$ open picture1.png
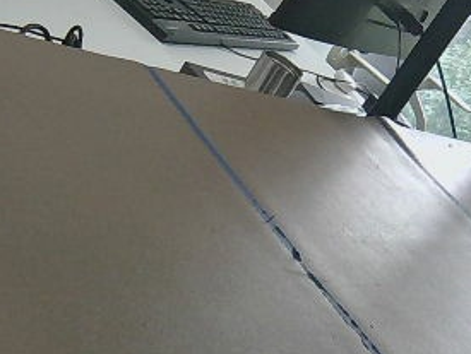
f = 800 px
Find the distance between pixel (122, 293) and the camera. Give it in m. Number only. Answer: 0.469
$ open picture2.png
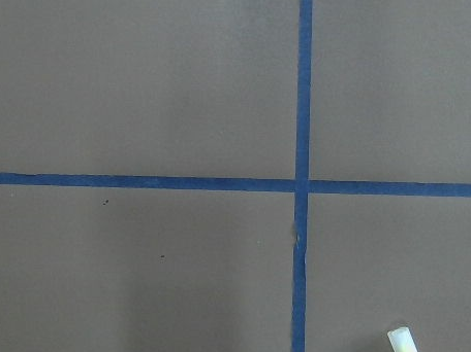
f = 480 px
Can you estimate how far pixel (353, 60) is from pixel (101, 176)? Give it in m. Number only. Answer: 0.226
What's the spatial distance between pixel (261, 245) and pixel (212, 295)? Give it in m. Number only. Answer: 0.055
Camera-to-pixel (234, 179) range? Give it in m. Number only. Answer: 0.386
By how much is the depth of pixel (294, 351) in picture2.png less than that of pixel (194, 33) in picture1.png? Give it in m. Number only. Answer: 0.871
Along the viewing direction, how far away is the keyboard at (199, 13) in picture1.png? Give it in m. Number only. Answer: 1.347
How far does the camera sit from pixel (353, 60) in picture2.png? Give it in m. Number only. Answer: 0.386
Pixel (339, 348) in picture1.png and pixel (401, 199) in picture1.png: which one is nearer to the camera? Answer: pixel (339, 348) in picture1.png
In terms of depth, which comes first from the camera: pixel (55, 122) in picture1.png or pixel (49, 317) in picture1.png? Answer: pixel (49, 317) in picture1.png
